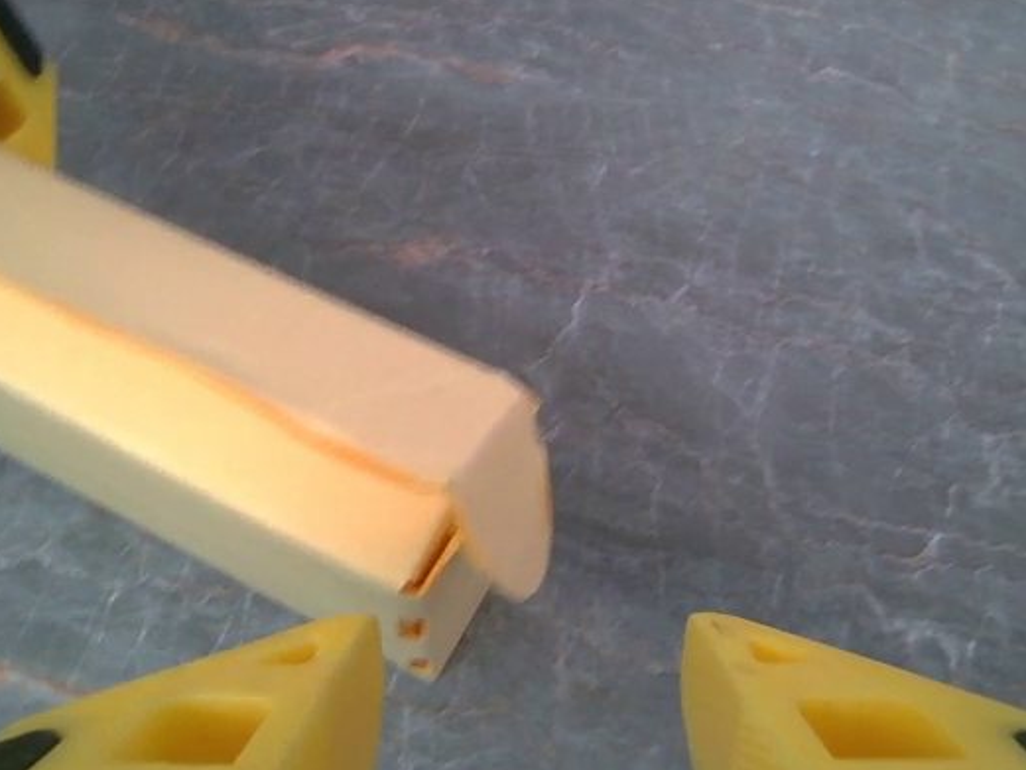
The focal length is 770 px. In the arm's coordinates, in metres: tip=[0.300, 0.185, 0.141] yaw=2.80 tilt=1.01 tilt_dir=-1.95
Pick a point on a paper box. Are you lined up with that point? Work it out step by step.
Paper box: pixel (190, 406)
Spot straight below the gripper: (507, 746)
Gap right in the image ≈ -0.057 m
Gap up in the image ≈ 0.042 m
Image right, in the arm's axes = (cos(yaw), sin(yaw)) = (cos(2.80), sin(2.80)) = (-0.942, 0.335)
Image up, in the arm's axes = (-sin(yaw), cos(yaw)) = (-0.335, -0.942)
Move = gap right × image right + gap up × image up = -0.057 × (-0.942, 0.335) + 0.042 × (-0.335, -0.942) = (0.040, -0.059) m
Target = tip + move = (0.300, 0.185) + (0.040, -0.059) = (0.340, 0.126) m
Distance to move = √(0.040² + (-0.059)²) = 0.071 m
Lined up (within 0.02 m)? 0.071 ≥ 0.02, so no
